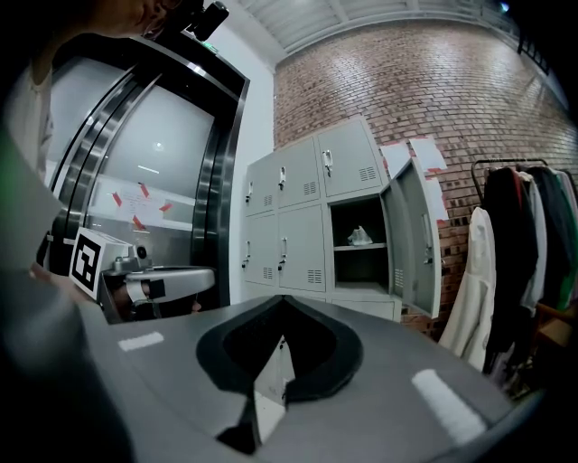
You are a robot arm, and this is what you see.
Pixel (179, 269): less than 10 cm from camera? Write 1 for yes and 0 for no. 0
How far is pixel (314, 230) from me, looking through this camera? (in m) 0.658 m
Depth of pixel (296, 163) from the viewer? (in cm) 77.1 cm
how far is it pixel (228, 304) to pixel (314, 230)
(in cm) 70.9 cm
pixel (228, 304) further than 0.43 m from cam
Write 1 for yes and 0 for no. 1
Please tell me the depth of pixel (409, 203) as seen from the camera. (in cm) 33.3 cm
